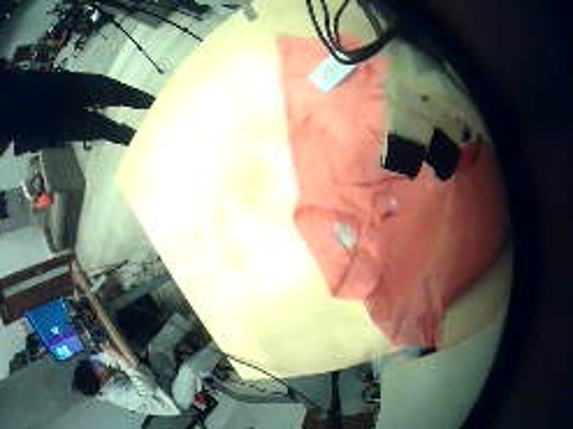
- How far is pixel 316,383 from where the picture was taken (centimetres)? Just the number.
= 52.8
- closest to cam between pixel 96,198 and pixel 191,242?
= pixel 191,242
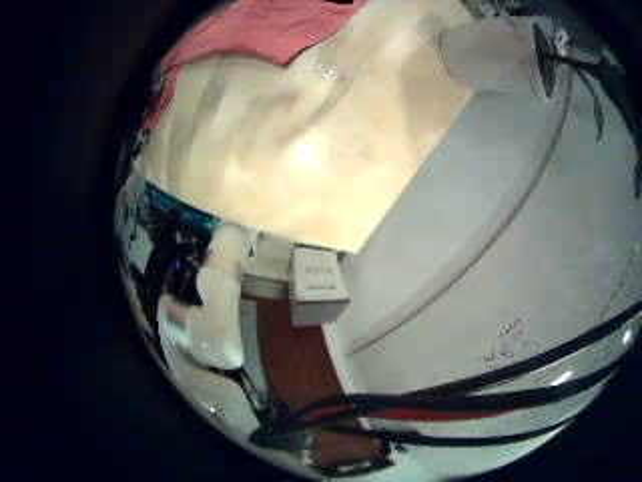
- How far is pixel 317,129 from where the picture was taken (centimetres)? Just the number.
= 23.1
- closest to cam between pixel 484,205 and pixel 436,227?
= pixel 484,205
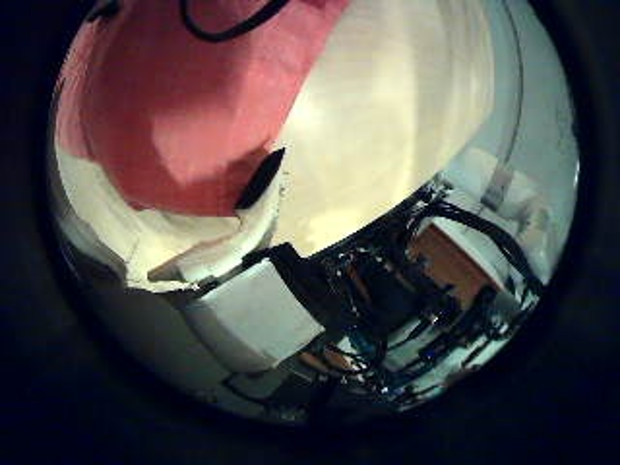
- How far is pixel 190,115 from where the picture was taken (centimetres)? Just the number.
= 4.7
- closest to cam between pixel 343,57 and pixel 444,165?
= pixel 343,57
